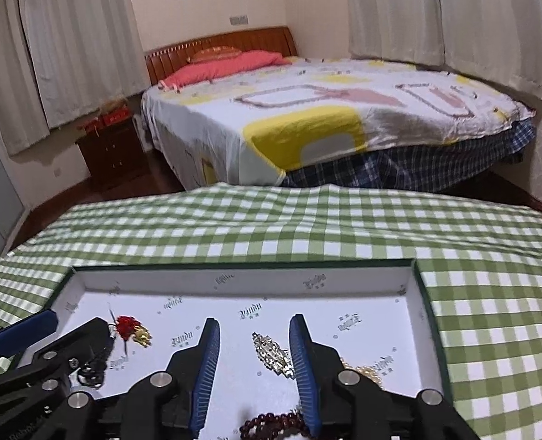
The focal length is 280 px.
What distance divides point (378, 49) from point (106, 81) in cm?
193.7

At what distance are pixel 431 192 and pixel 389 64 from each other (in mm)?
1125

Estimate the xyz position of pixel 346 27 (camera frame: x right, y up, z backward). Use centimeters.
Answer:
(58.1, 146.4, -168.4)

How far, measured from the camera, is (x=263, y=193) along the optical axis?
386 millimetres

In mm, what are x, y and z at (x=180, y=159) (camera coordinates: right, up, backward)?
(-315, 218, -939)

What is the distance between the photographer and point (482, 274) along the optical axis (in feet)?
0.637

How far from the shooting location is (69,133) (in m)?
1.752

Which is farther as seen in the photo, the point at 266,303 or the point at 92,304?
the point at 92,304

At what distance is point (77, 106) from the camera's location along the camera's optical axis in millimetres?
1644

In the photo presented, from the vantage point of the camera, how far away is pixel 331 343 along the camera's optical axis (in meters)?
0.174

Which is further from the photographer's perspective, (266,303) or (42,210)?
(42,210)

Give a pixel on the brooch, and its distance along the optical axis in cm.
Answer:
(273, 353), 17.2 cm

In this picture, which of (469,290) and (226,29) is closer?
(469,290)

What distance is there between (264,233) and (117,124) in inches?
74.38

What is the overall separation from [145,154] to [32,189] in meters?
1.093

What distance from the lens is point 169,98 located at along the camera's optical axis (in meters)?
1.174

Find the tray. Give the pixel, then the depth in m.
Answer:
(243, 280), 0.212 m

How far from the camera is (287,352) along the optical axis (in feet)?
0.564

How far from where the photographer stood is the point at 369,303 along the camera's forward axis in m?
0.195
